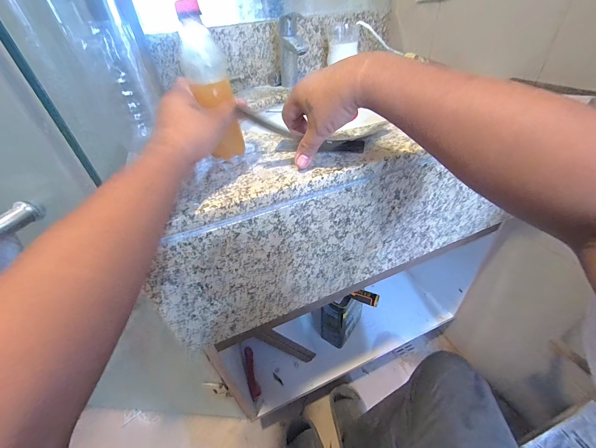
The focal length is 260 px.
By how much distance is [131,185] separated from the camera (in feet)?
0.740

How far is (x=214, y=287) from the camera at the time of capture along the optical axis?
36.6cm

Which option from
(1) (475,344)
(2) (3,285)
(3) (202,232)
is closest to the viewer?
(2) (3,285)

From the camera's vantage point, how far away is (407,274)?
1094 millimetres

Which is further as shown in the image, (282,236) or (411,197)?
(411,197)

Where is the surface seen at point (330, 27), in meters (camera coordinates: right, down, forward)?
(0.099, -0.588, 0.780)

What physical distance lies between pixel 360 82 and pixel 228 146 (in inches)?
7.95

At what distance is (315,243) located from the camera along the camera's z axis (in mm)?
399

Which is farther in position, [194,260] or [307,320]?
[307,320]

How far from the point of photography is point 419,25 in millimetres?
768

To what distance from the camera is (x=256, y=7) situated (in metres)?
1.548

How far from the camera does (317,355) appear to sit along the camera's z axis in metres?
0.903

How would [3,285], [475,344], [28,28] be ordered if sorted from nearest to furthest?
1. [3,285]
2. [28,28]
3. [475,344]

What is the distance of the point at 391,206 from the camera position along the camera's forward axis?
420 millimetres

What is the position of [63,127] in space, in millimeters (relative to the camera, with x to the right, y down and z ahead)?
(-266, -109, 294)

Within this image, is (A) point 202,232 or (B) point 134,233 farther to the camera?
(A) point 202,232

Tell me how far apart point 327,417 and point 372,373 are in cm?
23.4

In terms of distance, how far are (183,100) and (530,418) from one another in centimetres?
120.8

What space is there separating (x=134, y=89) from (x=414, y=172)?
544mm

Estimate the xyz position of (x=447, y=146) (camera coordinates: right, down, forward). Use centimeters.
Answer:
(13.5, -6.9, 23.4)

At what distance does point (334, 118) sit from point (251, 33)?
612mm

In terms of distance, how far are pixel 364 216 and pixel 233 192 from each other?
20.5 cm

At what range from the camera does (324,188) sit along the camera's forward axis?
345 mm
